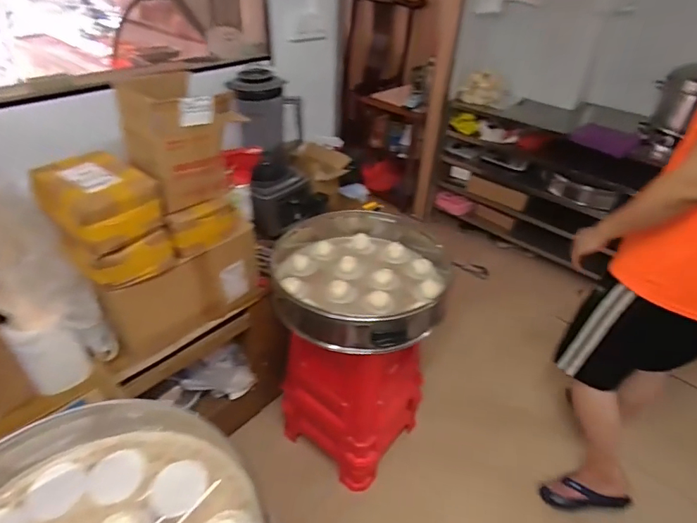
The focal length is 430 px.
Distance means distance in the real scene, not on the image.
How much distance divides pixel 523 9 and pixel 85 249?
249.3 cm

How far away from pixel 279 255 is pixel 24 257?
628 mm

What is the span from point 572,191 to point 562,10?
940mm

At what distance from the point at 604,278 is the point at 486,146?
1468mm

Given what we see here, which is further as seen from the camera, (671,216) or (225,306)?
(225,306)

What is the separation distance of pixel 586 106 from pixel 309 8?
1670 mm

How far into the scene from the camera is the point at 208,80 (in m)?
1.29

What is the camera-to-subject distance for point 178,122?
941mm

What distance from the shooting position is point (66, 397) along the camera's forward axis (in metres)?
1.06

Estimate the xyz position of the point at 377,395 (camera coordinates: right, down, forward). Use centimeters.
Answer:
(8.8, 40.3, 131.0)

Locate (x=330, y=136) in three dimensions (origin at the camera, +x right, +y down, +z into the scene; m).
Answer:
(-0.073, -0.506, 1.759)

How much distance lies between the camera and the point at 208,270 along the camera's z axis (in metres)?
1.18

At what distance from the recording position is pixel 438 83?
96.33 inches

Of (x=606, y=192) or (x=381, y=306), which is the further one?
(x=606, y=192)

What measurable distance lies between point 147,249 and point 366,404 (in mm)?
752

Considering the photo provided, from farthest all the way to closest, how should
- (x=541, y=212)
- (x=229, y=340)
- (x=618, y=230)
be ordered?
(x=541, y=212)
(x=229, y=340)
(x=618, y=230)

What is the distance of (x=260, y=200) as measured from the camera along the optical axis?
4.965 ft

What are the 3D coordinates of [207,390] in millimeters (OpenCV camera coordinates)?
(-480, 440, 1477)

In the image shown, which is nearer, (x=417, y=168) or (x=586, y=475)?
(x=586, y=475)

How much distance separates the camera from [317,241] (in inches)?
55.52

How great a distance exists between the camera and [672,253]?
3.431 feet

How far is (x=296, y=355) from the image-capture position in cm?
138.9

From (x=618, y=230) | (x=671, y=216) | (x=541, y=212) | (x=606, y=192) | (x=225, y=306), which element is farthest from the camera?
(x=541, y=212)
